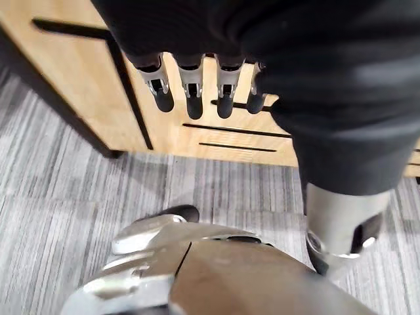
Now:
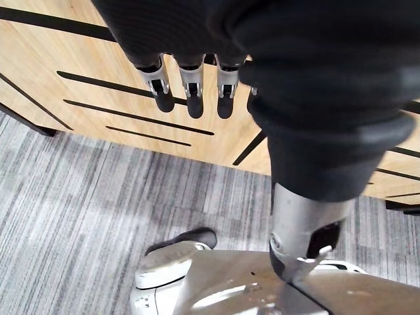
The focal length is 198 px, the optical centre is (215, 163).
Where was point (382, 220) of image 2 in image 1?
[416, 194]
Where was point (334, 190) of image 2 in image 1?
on the gripper
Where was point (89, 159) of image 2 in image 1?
[157, 176]
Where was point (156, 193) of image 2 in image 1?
[226, 200]
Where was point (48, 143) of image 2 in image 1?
[114, 165]
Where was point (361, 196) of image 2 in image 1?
[397, 176]
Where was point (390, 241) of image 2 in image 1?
out of view
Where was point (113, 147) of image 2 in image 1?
[176, 161]
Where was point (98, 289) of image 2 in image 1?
hidden
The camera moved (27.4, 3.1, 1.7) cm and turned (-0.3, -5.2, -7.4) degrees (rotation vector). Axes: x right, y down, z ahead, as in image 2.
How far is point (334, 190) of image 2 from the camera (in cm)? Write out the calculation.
In image 1: it moves with the camera, so can't triangulate
Depth by eye ~ 6.8 cm
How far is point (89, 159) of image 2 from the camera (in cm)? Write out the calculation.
In image 1: (157, 176)
Lens distortion: small
Corrected for the turn = (157, 176) rotated by (0.3, 5.2, 7.4) degrees = (175, 168)
Shift in x = 175 - 89 = 86 px
Pixels from centre = 175 - 215 = -40 px
Depth = (focal length * move right - pixels from centre * move ahead) / shift = (198 * 27.4 - (-40) * 1.7) / 86 = (5425.2 - (-68)) / 86 = 5493.2 / 86 = 63.9 cm
